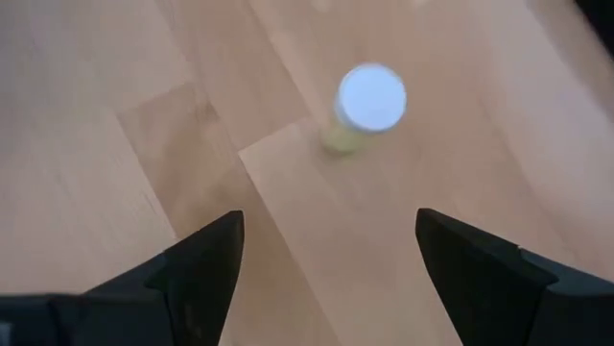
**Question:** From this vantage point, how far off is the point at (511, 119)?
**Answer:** 19.9 centimeters

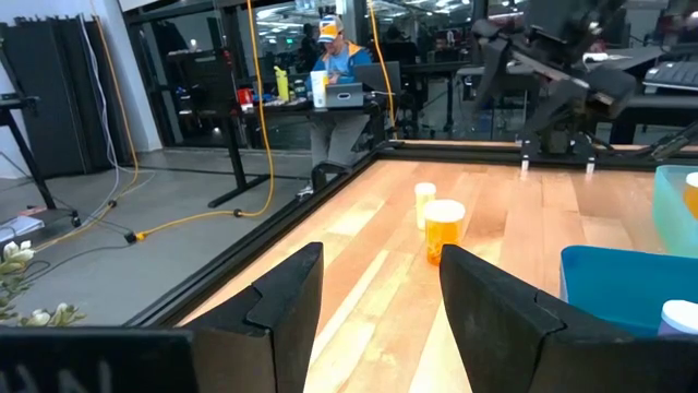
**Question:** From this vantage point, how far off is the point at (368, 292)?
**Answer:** 37.2 centimeters

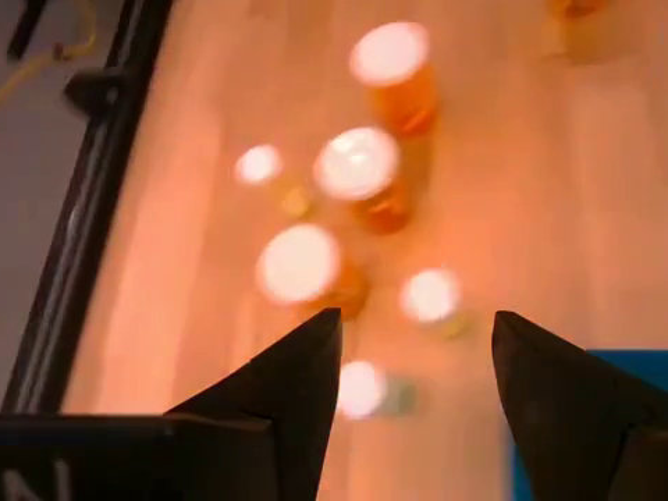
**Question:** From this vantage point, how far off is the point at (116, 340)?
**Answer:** 36.4 centimeters

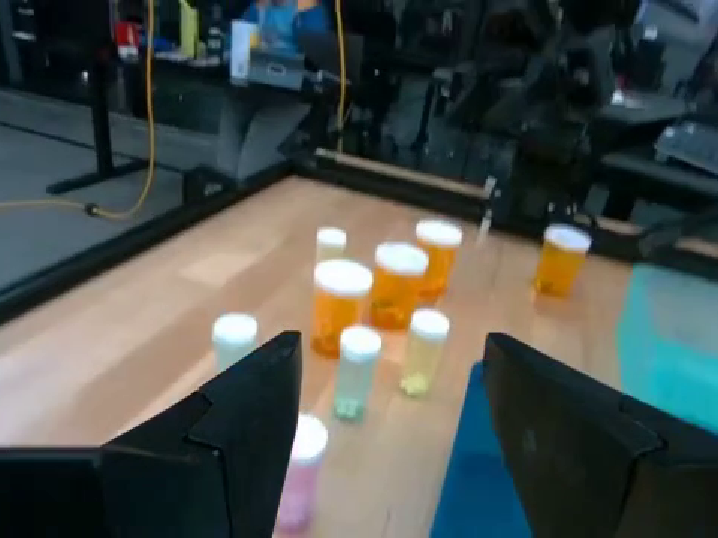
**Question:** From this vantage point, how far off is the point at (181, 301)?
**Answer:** 41.5 centimeters

